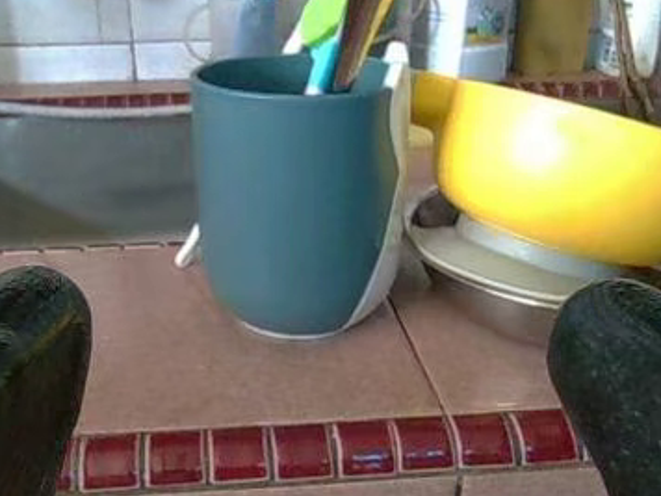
From the lens, the cup seen at column 286, row 195 is about 10 in away.
The distance of the surface at column 218, row 229 from the surface at column 583, row 182 is about 5 in.
A straight line from the surface at column 129, row 151 to the cup seen at column 286, row 195 would be 18 in long.
In this image, the depth of the surface at column 218, row 229 is roughly 11 in.
Measured in 3D, the distance from the surface at column 251, row 151 to the surface at column 569, row 71 is 24 in.
The surface at column 129, row 151 and the surface at column 392, row 374 differ in depth, and the closer of them is the surface at column 392, row 374.
The surface at column 583, row 182 appears at a camera distance of 10 in.
The distance from the camera to the surface at column 472, row 361 is 11 in.
